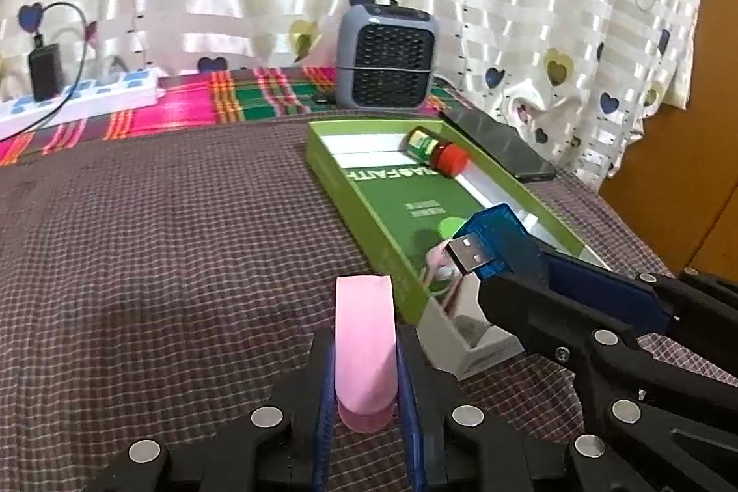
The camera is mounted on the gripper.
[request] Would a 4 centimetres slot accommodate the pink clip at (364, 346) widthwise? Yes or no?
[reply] Yes.
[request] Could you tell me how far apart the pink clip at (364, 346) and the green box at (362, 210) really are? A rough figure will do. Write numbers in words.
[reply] Sixteen centimetres.
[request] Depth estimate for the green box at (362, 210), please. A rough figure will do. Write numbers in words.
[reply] Twenty-six centimetres.
